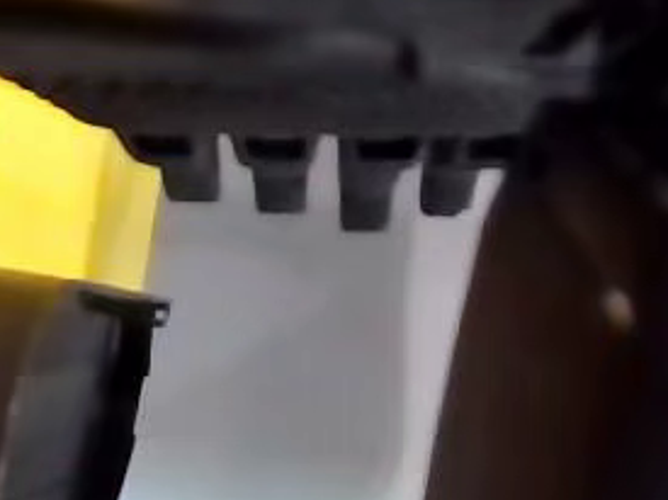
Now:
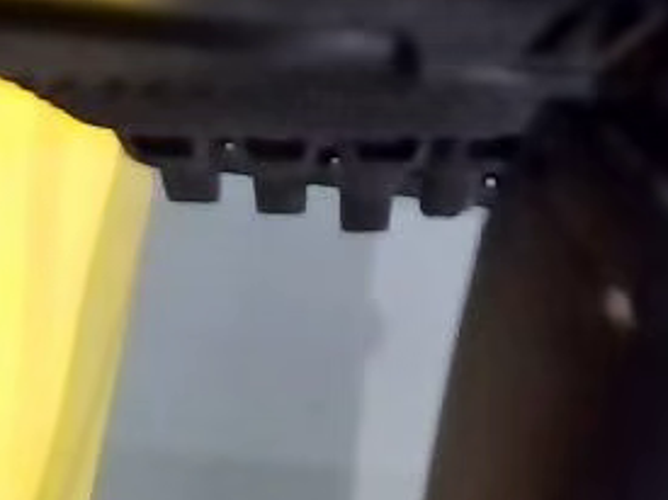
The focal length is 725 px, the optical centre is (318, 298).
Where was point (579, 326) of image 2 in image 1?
on the gripper
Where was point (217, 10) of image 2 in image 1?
on the gripper
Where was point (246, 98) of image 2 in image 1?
on the gripper
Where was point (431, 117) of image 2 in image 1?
on the gripper
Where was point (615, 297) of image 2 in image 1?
on the gripper
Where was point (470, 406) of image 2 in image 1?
on the gripper
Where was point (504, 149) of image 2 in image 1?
on the gripper
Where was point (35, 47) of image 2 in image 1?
on the gripper
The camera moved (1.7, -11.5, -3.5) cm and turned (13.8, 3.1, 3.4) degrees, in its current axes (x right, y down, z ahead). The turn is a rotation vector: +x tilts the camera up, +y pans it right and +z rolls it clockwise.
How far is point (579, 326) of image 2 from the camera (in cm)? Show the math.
In image 1: it moves with the camera, so can't triangulate
Estimated depth ≈ 5.0 cm
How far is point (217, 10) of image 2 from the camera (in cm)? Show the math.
In image 1: it moves with the camera, so can't triangulate
Estimated depth ≈ 5.4 cm
